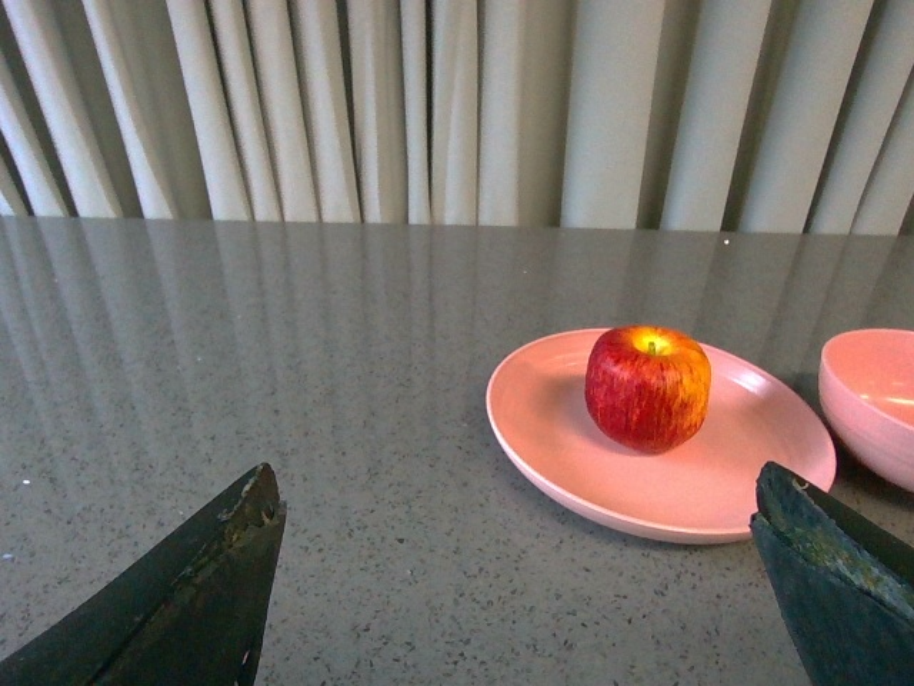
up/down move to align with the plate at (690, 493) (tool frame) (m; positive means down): +0.15
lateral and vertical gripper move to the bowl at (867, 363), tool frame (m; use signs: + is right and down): (+0.26, +0.12)
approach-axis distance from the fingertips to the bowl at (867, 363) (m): 0.24
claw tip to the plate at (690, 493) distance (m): 0.25
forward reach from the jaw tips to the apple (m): 0.18
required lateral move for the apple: right
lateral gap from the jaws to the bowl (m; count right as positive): +0.26
